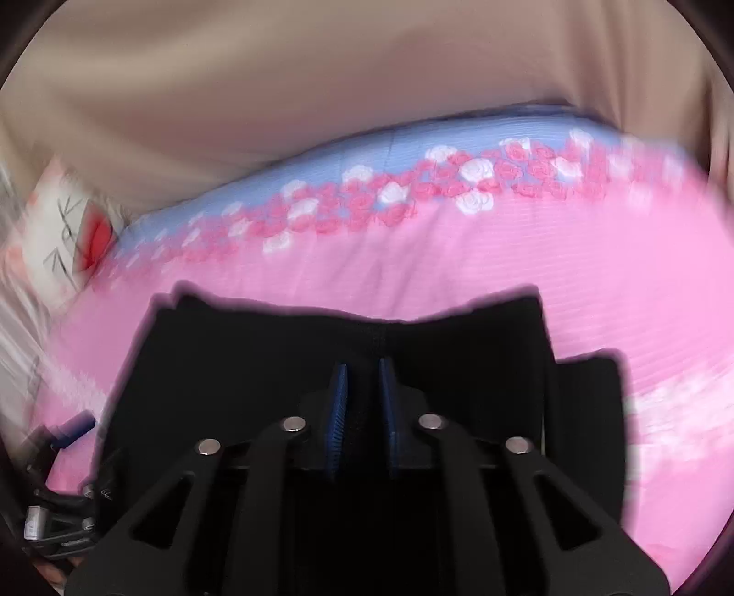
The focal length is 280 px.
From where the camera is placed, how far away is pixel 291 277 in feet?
0.82

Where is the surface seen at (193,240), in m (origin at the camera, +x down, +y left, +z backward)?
(-0.100, 0.290, -0.407)

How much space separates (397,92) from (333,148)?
0.13 meters

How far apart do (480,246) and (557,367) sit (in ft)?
0.37

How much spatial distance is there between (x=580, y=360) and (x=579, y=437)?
45 millimetres

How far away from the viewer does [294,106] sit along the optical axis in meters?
0.26

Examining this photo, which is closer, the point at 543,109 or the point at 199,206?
the point at 543,109

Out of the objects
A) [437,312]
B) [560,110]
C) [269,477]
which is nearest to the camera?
[269,477]

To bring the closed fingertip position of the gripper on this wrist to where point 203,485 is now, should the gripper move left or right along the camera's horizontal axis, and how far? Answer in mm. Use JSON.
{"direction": "left", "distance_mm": 37}

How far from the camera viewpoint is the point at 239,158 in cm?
35.2

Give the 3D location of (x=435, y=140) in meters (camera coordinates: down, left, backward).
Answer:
(-0.208, -0.092, -0.321)

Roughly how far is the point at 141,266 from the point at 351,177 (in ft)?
1.55

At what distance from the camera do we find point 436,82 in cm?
23.4

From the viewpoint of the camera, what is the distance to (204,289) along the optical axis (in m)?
0.29

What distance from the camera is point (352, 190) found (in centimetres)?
31.7

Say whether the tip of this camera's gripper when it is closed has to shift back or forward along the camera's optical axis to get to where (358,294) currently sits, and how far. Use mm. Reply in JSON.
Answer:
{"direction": "forward", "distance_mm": 80}

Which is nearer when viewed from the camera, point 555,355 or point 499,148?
point 555,355

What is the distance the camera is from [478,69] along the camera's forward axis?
0.21 metres

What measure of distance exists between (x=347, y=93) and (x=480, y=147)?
0.17m

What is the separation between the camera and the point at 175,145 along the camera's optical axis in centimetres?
30.8

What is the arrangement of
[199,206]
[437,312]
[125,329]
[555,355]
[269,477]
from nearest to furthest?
[269,477], [555,355], [437,312], [125,329], [199,206]

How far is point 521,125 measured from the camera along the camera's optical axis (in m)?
0.28

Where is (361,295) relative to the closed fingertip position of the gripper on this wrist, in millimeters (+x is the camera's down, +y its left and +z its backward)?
(-40, 3, -78)

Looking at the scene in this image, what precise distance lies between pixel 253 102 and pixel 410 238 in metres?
0.24

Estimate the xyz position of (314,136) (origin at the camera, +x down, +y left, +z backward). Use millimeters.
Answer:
(-210, 65, -316)

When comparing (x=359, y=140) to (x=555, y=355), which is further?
(x=359, y=140)

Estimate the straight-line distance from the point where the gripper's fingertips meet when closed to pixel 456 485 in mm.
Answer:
82
